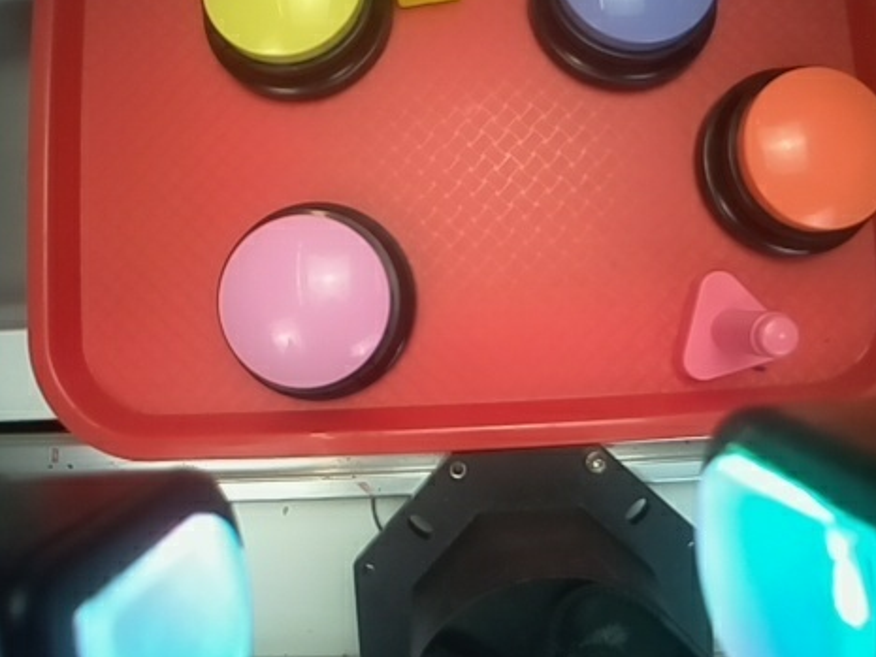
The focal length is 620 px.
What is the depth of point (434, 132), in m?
0.285
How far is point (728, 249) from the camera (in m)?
0.286
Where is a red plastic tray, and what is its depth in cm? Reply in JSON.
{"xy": [537, 194], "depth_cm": 28.5}
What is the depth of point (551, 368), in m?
0.282
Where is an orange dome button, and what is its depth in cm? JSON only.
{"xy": [818, 134], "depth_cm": 24.8}
